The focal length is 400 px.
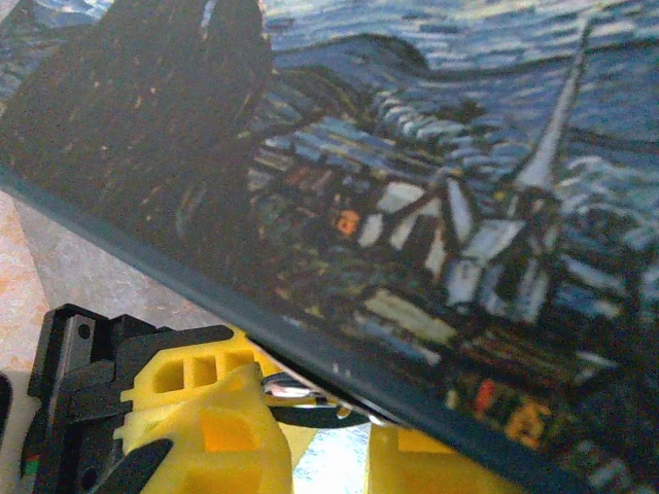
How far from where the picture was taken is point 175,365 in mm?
140

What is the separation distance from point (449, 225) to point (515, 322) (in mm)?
16

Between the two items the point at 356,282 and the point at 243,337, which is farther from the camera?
the point at 243,337

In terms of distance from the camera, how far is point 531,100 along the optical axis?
64 millimetres

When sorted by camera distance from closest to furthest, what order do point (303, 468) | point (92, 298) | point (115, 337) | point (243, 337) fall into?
1. point (243, 337)
2. point (115, 337)
3. point (303, 468)
4. point (92, 298)

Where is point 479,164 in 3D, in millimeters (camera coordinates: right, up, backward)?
(23, 12, -63)

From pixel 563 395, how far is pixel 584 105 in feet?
0.141

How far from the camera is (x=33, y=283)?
60.4cm

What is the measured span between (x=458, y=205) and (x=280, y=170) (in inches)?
1.22

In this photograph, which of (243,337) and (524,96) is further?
(243,337)

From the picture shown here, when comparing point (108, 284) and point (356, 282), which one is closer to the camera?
point (356, 282)

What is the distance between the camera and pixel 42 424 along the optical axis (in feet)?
0.451

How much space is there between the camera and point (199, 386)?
5.31 inches

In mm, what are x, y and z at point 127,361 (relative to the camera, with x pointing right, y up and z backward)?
(-72, -41, -139)

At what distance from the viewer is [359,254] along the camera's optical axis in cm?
6.3

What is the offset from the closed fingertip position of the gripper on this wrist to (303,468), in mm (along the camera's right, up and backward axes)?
(-23, -132, -204)

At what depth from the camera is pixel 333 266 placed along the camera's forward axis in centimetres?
6.4

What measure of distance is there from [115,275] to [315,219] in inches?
15.32

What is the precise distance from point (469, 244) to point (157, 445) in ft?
0.186

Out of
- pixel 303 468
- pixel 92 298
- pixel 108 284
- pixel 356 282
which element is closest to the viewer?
pixel 356 282

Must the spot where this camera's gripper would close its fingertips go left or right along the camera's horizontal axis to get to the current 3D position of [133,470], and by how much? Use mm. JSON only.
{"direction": "left", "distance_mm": 28}

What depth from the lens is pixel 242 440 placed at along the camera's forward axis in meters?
0.072

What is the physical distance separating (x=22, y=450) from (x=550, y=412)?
6.45 inches

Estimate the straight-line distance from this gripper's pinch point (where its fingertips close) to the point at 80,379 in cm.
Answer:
9.8

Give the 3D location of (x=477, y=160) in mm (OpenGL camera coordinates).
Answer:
(23, 13, -63)

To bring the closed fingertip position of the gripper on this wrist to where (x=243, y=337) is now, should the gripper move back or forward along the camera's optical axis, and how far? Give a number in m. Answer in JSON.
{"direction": "forward", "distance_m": 0.052}

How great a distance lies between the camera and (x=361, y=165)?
0.222ft
